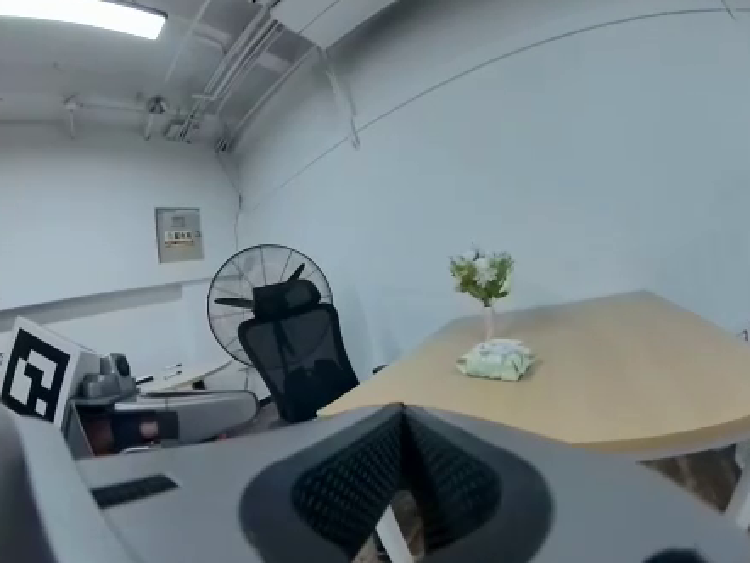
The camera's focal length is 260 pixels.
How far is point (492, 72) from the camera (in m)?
1.147
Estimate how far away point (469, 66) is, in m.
1.204
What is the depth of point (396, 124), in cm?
147.8
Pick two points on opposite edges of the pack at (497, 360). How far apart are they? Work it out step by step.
Physical span ~ 18.6 cm
Endpoints: (458, 360), (533, 360)
Apparent span = 533 - 458 = 75 px
